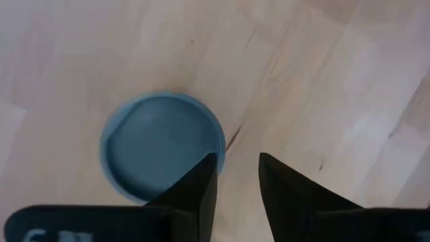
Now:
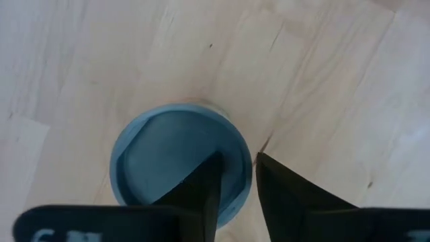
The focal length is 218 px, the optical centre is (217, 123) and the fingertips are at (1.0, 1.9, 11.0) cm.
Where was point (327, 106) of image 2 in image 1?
[290, 100]
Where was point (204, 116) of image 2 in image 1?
[188, 103]
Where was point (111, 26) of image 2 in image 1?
[99, 22]
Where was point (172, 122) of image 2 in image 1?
[160, 109]
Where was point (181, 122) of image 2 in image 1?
[168, 109]
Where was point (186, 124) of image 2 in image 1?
[172, 111]
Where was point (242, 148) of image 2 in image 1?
[220, 135]
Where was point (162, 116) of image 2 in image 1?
[149, 102]
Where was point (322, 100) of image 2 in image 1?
[286, 95]
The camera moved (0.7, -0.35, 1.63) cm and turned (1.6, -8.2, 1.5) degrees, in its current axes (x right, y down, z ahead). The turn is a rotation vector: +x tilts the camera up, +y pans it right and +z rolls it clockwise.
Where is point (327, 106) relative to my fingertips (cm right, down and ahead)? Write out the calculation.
Same point in image 1: (290, 100)
Lens distortion: small
With the camera's turn undone = (290, 100) rotated by (-1.6, 8.2, -1.5) degrees = (326, 102)
Shift in y = 102 - 106 = -4 px, too small to triangulate
Depth ≈ 14.5 cm
Right of the camera = (x - centre x) * depth / focal length = (327 - 217) * 14.5 / 218 = 7.3 cm
Down from the camera = (y - centre y) * depth / focal length = (106 - 123) * 14.5 / 218 = -1.1 cm
Offset = (right, down, depth) - fingertips = (7.3, -1.1, 14.5) - (1.0, 1.9, 11.0) = (6.3, -3.0, 3.5) cm
Would closing now pinch that exact spot? no
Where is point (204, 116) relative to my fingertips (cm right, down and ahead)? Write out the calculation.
Same point in image 1: (188, 103)
Lens distortion: small
With the camera's turn undone = (188, 103) rotated by (-1.6, 8.2, -1.5) degrees = (219, 110)
Shift in x = 219 - 204 = 15 px
Pixels from centre = 219 - 217 = 2 px
Depth = (focal length * move right - pixels from centre * move ahead) / shift = (218 * 0.7 - 2 * 1.63) / 15 = (152.6 - 3.26) / 15 = 149.34 / 15 = 10.0 cm
Right of the camera = (x - centre x) * depth / focal length = (204 - 217) * 10.0 / 218 = -0.6 cm
Down from the camera = (y - centre y) * depth / focal length = (116 - 123) * 10.0 / 218 = -0.3 cm
Offset = (right, down, depth) - fingertips = (-0.6, -0.3, 10.0) - (1.0, 1.9, 11.0) = (-1.6, -2.2, -1.0) cm
Would closing now pinch that exact spot? no
